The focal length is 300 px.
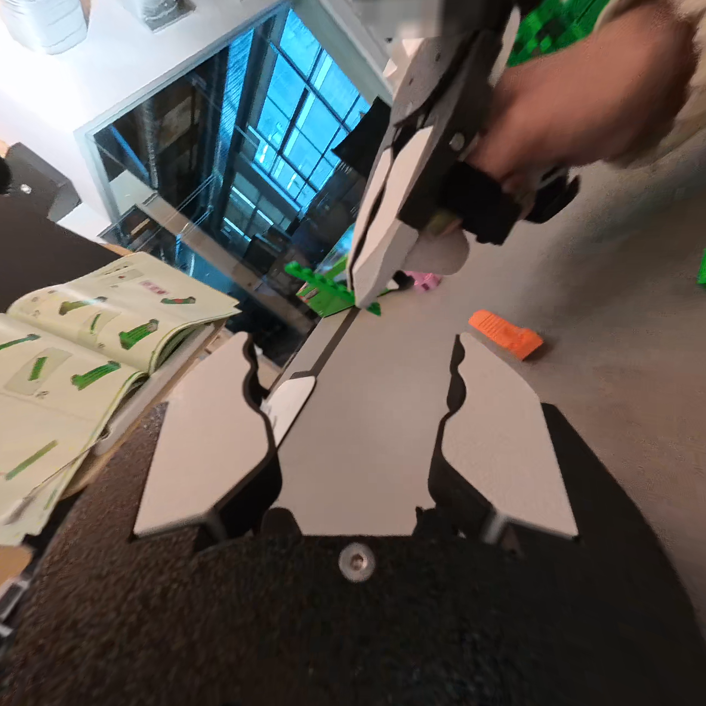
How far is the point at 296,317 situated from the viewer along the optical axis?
4.026 meters

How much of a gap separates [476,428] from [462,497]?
0.062ft

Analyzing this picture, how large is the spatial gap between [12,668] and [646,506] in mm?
159

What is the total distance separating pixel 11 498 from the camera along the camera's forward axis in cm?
26.8

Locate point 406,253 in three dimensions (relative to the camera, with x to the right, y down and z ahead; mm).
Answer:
(28, -52, 159)

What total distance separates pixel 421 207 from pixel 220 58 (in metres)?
4.780

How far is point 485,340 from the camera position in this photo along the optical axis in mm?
217

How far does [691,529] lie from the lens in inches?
3.61

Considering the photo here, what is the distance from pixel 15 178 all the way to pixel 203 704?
4.230 m

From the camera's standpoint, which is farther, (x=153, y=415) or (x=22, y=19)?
(x=22, y=19)

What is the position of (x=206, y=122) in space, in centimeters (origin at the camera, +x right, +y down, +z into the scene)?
(-198.0, -309.8, 404.8)

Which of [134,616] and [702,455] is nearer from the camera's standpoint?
[134,616]

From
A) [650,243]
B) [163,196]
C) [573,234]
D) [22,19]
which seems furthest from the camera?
[163,196]

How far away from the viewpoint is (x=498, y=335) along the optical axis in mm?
200

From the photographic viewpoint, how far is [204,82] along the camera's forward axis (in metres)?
3.498

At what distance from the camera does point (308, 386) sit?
436 millimetres

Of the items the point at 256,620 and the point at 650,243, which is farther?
the point at 650,243

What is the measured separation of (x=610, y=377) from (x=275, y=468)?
151 mm

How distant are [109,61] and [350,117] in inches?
113.91

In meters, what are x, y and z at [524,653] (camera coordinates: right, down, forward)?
(0.023, 0.040, 0.041)

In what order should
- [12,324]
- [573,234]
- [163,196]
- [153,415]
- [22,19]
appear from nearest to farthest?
[153,415] < [573,234] < [12,324] < [22,19] < [163,196]

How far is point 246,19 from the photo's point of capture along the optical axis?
2791mm

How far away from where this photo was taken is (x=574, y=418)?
0.138 meters
